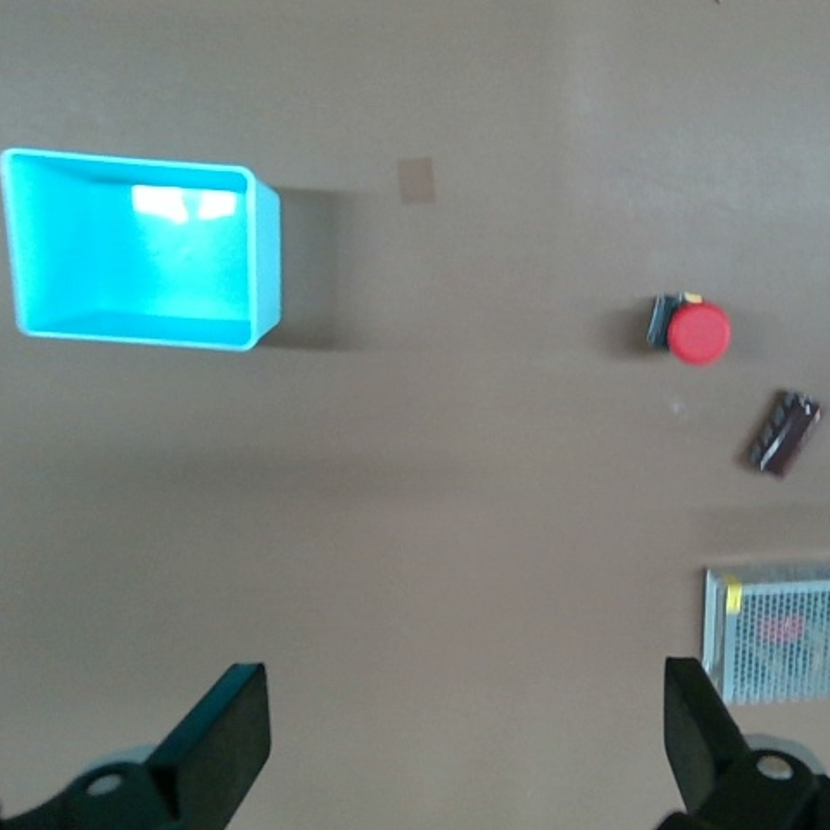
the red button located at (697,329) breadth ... 39 mm
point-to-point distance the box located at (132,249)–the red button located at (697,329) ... 386 mm
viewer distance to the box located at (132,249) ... 462 mm
